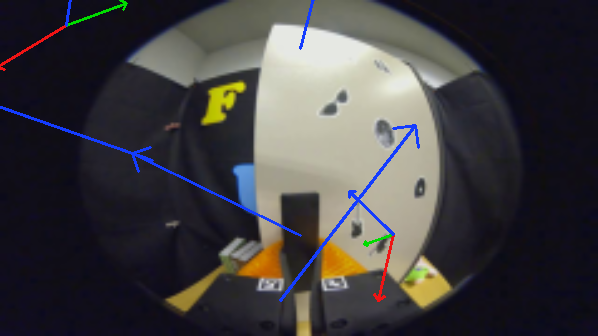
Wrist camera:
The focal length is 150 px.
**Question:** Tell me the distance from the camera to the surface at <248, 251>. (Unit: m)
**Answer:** roughly 0.212 m

